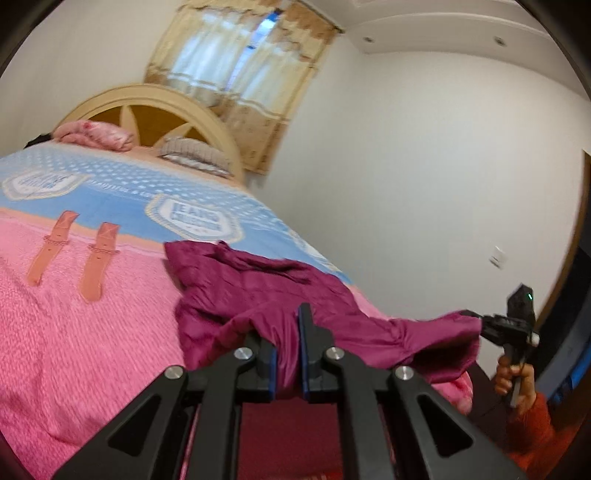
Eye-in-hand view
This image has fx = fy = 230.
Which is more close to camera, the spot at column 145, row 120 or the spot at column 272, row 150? spot at column 145, row 120
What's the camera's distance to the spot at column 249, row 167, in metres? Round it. 1.9
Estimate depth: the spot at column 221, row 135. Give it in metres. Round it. 1.6
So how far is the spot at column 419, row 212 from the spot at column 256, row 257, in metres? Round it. 1.3
